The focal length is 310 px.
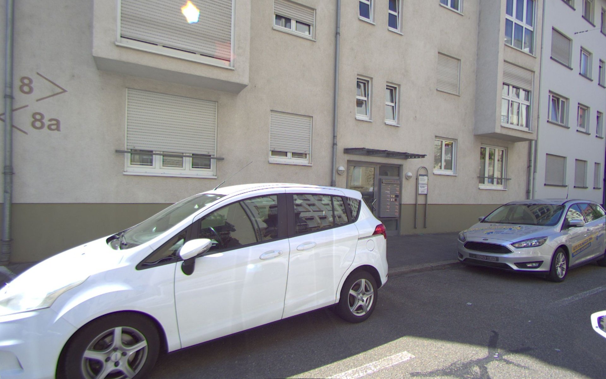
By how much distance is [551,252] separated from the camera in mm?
5529

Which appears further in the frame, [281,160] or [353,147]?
[353,147]

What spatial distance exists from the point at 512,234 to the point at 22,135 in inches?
355

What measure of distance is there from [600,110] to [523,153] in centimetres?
960

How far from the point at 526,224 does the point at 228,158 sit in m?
6.37

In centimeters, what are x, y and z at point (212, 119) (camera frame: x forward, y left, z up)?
(714, 213, 159)

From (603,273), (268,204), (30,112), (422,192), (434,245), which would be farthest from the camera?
(422,192)

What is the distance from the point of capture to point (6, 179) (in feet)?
17.8

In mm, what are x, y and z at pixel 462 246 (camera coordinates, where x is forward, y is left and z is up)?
(6274, -3175, -1065)

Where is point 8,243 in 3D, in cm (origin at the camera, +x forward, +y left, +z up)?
(548, 524, -87)

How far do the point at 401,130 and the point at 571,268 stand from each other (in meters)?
5.46

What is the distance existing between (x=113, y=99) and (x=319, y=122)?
4794 millimetres

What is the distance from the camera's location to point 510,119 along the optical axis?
1209 centimetres

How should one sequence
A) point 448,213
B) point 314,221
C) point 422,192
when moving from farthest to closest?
point 448,213 > point 422,192 > point 314,221

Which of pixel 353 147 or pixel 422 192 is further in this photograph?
pixel 422 192

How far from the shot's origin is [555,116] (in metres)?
15.7

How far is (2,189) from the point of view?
5.30 m

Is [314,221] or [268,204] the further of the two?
[314,221]

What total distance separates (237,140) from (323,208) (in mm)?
3922

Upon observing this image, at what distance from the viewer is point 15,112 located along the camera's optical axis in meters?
5.49

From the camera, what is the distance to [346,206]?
3.73 meters

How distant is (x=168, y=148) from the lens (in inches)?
266

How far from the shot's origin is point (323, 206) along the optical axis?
4198mm
